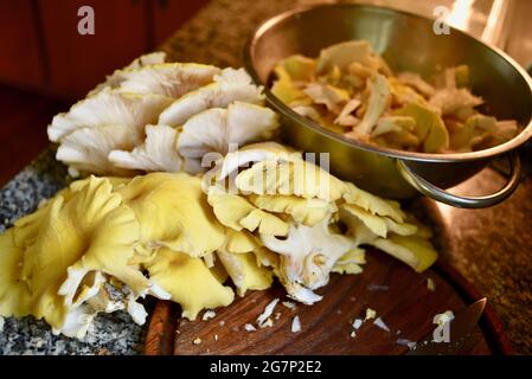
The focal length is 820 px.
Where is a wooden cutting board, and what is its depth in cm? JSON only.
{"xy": [333, 318], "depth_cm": 56.4}
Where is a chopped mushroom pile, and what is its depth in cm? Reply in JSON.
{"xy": [388, 102], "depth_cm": 63.4}
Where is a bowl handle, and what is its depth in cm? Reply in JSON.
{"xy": [459, 199], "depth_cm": 54.3}
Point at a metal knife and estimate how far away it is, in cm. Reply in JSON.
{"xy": [455, 333], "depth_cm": 54.3}
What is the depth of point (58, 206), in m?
0.52
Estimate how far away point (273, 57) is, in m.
0.72
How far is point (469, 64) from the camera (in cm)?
70.6
